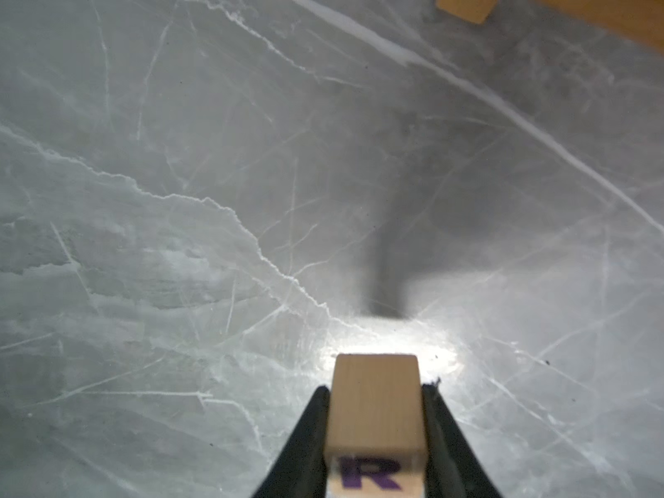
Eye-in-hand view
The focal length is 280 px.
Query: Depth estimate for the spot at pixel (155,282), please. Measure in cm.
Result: Roughly 16.1 centimeters.
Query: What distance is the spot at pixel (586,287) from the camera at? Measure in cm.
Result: Roughly 11.1 centimeters.
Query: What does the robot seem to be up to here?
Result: It seems to be holding a small block in its gripper above a marbled surface.
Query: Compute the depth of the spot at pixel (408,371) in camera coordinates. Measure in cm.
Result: Roughly 9.9 centimeters.
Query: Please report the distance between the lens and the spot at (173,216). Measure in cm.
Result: Roughly 14.9 centimeters.
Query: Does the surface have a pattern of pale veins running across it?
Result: Yes, it does.
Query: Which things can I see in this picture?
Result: A tan block with a purple letter, dark gripper fingers, a gray marbled surface, and orange-brown pieces at the top edge.
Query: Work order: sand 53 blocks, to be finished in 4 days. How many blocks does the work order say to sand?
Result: The work order says to sand 53 blocks.
